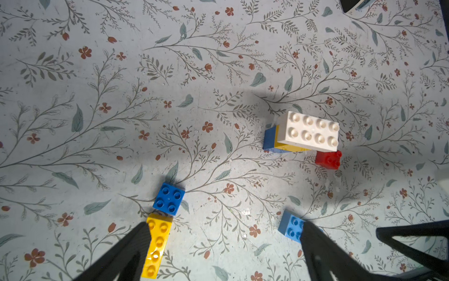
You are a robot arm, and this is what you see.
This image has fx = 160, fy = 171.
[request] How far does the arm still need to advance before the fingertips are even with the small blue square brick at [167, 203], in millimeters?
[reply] 87 millimeters
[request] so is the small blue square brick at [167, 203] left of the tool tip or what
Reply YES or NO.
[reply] YES
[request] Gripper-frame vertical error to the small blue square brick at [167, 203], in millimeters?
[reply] down by 74 millimeters
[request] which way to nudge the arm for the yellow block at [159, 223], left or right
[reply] left
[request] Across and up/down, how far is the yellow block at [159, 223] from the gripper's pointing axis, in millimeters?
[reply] left by 83 millimeters, then down by 92 millimeters
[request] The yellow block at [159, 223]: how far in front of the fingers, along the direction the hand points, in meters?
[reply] 0.074 meters
